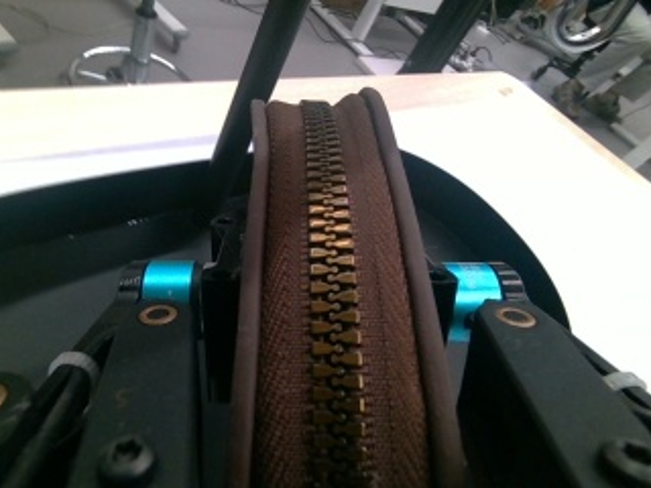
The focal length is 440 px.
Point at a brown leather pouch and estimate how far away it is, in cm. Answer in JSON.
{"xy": [344, 417], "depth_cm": 6.5}
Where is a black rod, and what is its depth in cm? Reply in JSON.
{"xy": [269, 35], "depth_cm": 13.5}
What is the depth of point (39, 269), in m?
0.157
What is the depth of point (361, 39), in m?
2.295
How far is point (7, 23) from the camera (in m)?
1.316
